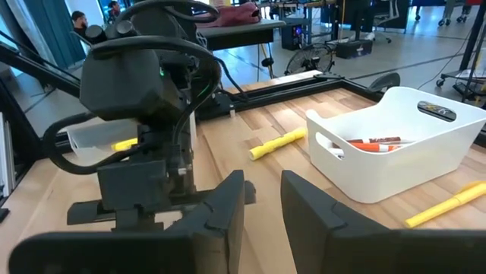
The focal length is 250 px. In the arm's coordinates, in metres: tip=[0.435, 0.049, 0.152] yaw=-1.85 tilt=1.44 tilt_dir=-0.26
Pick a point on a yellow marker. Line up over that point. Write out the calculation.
Yellow marker: pixel (272, 144)
Going straight down, the gripper lands: below the image
Error right in the image ~ 0.025 m
Error up in the image ~ 0.276 m
Image right, in the arm's axes = (cos(yaw), sin(yaw)) = (cos(-1.85), sin(-1.85)) = (-0.276, -0.961)
Image up, in the arm's axes = (-sin(yaw), cos(yaw)) = (0.961, -0.276)
Move = error right * image right + error up * image up = 0.025 * (-0.276, -0.961) + 0.276 * (0.961, -0.276) = (0.258, -0.100) m
Goal = tip + move = (0.435, 0.049) + (0.258, -0.100) = (0.693, -0.051) m
Distance to move = sqrt(0.258**2 + (-0.100)**2) = 0.277 m
Lined up before moving (within 0.02 m)? 0.277 >= 0.02, so no
